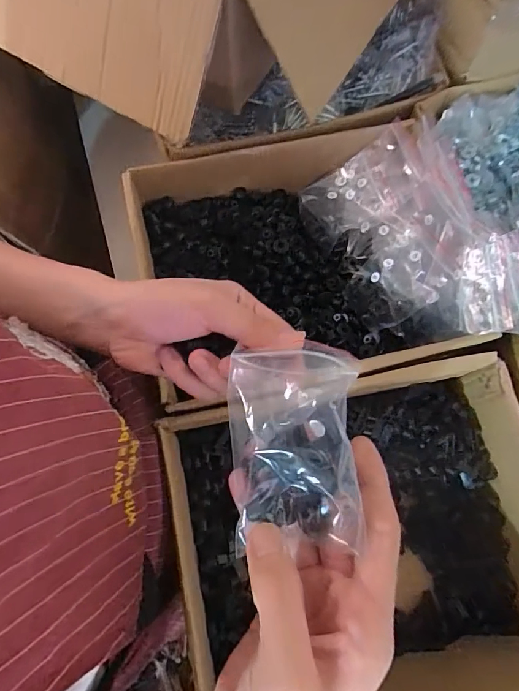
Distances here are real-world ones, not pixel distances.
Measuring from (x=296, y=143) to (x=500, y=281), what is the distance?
0.793ft

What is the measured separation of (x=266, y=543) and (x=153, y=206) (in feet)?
1.22

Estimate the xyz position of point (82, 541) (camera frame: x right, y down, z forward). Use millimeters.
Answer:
(-92, 101, 208)

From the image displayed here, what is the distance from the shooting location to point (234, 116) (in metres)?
0.46

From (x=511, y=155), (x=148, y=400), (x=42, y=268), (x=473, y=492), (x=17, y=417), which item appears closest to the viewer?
(x=17, y=417)

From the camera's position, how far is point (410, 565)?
40.6cm

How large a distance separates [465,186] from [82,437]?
43.2 centimetres

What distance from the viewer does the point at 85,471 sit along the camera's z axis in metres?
0.22

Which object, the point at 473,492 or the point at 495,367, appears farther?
the point at 473,492

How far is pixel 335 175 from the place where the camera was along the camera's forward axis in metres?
0.45

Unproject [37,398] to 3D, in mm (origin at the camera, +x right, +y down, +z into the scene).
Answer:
(-107, 26, 194)

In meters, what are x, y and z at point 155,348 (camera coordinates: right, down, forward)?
(-0.069, 0.002, 0.266)

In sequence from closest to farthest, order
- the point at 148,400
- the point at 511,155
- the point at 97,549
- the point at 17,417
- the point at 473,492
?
the point at 17,417
the point at 97,549
the point at 148,400
the point at 473,492
the point at 511,155

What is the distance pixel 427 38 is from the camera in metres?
0.45

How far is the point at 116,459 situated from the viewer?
9.37 inches

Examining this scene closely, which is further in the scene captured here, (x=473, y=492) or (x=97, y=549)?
(x=473, y=492)

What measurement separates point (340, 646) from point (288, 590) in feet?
0.11

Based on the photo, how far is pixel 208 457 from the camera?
0.39m

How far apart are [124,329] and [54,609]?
0.492ft

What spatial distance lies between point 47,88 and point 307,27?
313mm

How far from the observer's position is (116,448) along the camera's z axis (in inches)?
9.31

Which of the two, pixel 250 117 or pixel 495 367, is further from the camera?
pixel 250 117

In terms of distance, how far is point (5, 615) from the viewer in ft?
0.53
